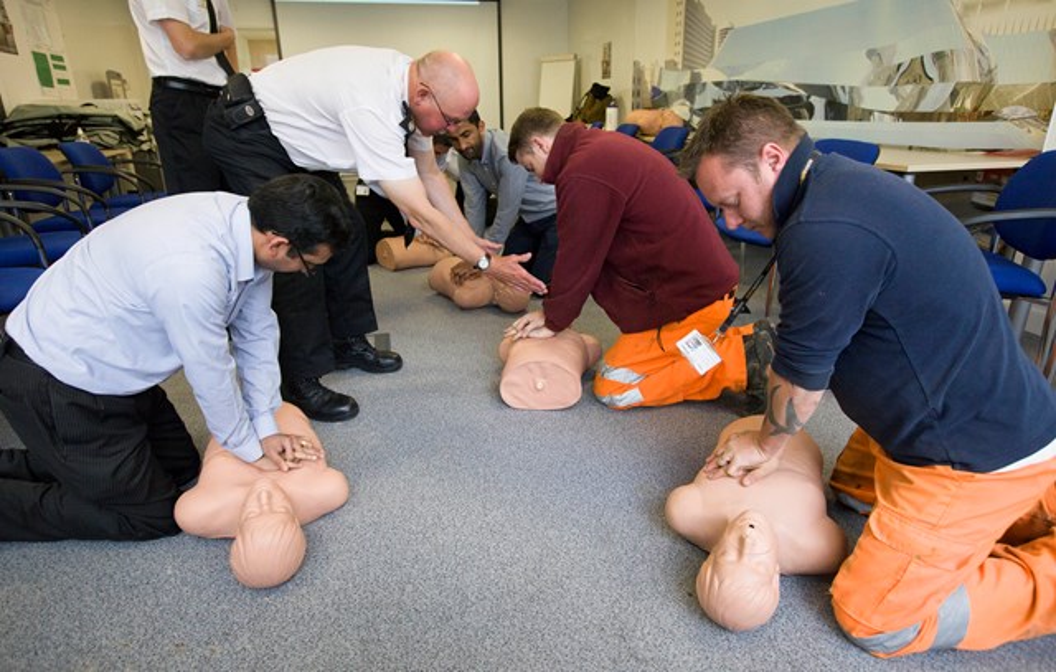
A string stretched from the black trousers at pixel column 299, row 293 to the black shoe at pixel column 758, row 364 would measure 4.9 ft.
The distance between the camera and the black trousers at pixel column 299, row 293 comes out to 7.4 ft.
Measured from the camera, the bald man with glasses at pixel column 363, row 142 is 6.7 ft away.
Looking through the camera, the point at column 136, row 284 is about 5.1 ft away.
